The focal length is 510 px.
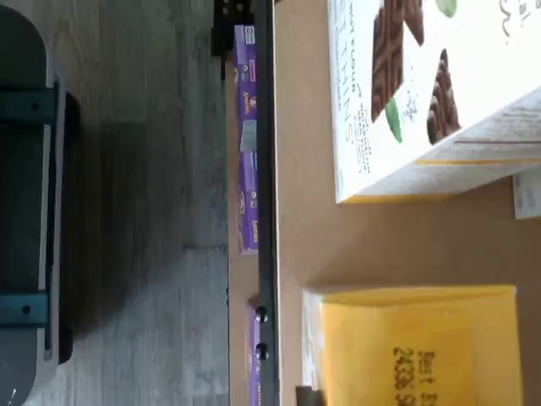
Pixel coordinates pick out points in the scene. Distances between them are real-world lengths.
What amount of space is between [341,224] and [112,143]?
806 millimetres

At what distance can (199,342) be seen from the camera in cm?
93.9

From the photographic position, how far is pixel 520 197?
10.29 inches

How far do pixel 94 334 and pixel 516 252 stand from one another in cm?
81.9

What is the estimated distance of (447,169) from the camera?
6.89 inches

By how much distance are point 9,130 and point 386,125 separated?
577 mm

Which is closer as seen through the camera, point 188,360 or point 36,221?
point 36,221

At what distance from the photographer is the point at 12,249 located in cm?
60.6

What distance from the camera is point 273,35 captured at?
26.8 cm

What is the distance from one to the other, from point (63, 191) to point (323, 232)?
0.574 metres

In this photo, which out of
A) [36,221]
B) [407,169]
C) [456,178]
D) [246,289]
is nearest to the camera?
[407,169]

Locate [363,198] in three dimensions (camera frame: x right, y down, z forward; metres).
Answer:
(0.040, -0.006, 0.237)

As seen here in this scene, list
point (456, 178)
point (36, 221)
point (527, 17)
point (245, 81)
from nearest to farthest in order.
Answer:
1. point (527, 17)
2. point (456, 178)
3. point (36, 221)
4. point (245, 81)

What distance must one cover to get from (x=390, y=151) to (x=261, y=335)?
0.163m

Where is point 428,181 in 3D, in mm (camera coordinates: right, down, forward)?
(59, -12, 198)

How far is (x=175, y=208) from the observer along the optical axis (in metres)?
0.968

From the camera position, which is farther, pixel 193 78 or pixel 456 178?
pixel 193 78

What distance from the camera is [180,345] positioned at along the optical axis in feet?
3.066

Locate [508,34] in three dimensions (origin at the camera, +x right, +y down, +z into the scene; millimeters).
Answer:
(47, -36, 104)

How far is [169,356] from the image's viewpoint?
92.9 centimetres

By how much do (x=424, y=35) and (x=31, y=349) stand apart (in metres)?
0.595

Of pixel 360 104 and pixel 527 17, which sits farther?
pixel 360 104

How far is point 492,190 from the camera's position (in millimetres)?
266
